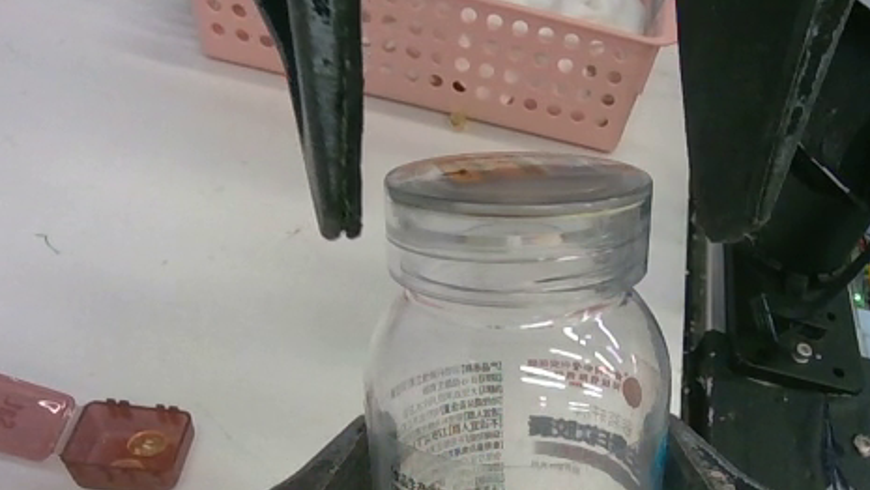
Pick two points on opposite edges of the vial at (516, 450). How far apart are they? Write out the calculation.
True size ≈ 4.5 cm
Opposite edges: (371, 450), (663, 450)
Size in the image = 663 − 371 = 292 px
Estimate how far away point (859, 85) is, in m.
0.311
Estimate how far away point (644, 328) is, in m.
0.109
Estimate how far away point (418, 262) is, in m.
0.096
